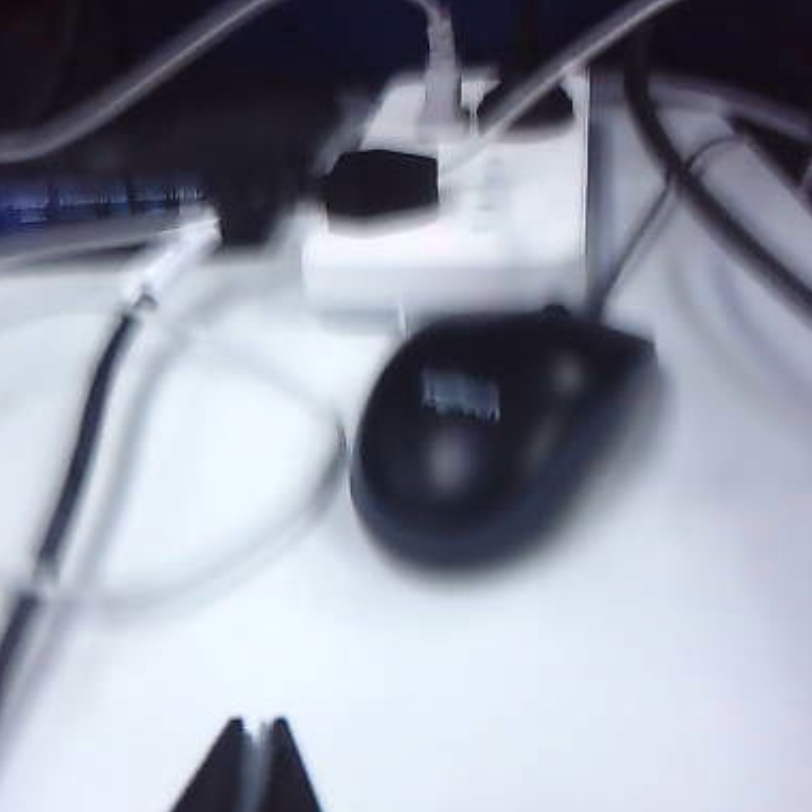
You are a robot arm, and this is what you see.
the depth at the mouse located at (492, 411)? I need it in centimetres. about 22.2 centimetres
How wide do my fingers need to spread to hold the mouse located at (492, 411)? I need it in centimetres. about 5.5 centimetres
